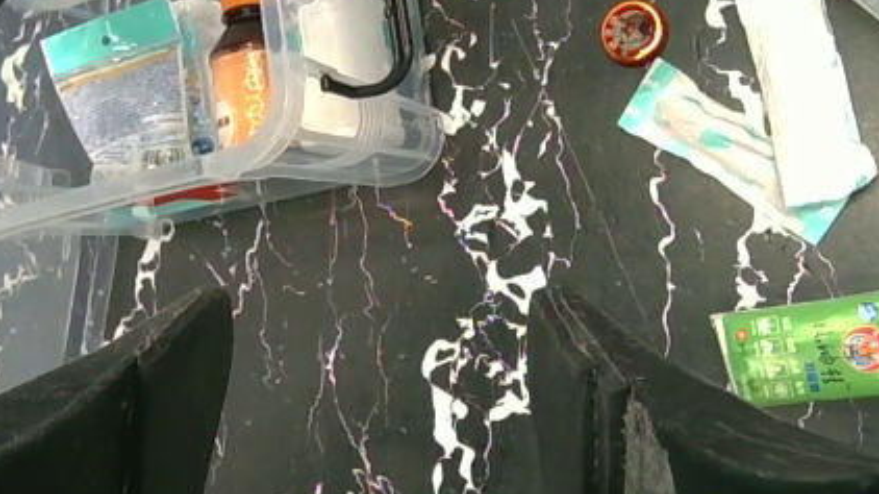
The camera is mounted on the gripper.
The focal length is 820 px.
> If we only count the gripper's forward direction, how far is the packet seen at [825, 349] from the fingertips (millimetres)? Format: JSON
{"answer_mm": 53}
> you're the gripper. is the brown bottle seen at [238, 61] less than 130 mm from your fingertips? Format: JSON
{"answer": false}
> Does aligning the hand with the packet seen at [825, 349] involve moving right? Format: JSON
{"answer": true}
